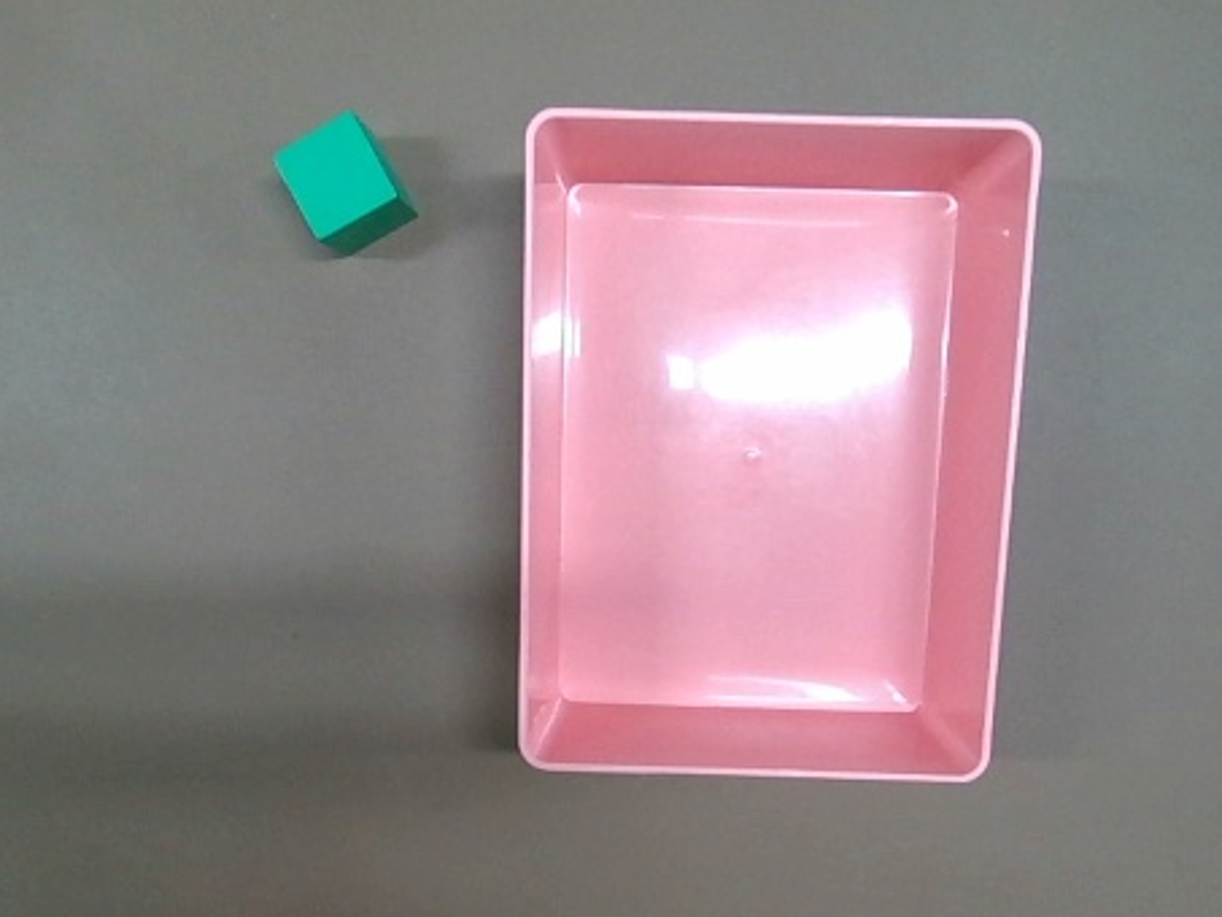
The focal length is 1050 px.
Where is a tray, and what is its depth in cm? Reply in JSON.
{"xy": [557, 451], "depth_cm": 59.4}
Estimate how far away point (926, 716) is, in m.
0.610
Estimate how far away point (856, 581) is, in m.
0.617
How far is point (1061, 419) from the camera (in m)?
0.599
